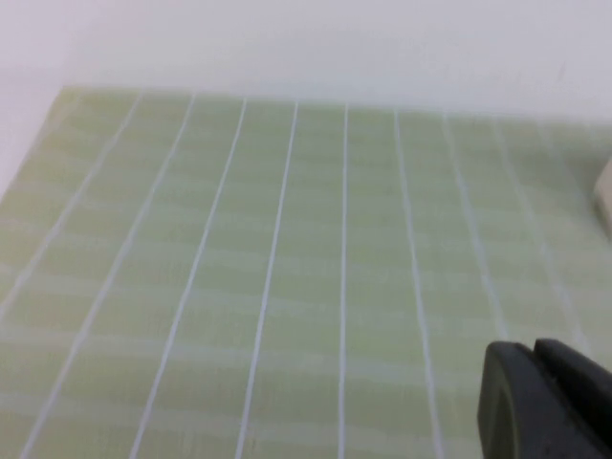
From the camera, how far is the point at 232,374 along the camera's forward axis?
0.313 metres

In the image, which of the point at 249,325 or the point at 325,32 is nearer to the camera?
the point at 249,325

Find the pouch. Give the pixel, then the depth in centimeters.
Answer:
[604,195], 45.5 centimeters

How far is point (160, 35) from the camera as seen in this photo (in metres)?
0.542

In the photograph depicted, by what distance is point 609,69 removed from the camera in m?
0.571

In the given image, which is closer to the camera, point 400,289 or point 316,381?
point 316,381

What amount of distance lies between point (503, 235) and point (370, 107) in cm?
21.7

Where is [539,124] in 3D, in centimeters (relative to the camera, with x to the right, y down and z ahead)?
(23.8, -11.3, 58.3)

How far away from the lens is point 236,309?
351 mm

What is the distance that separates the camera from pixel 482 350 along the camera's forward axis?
13.43 inches

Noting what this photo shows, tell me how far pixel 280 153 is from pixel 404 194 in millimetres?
113

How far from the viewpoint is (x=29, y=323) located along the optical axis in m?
0.328

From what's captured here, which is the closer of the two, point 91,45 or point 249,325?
point 249,325

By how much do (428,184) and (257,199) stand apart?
145 millimetres

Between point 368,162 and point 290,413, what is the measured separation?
265 millimetres

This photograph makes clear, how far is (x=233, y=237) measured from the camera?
40.5 cm

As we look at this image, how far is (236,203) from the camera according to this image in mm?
438

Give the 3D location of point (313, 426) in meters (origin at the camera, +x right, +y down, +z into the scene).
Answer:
(0.005, 0.096, 0.292)
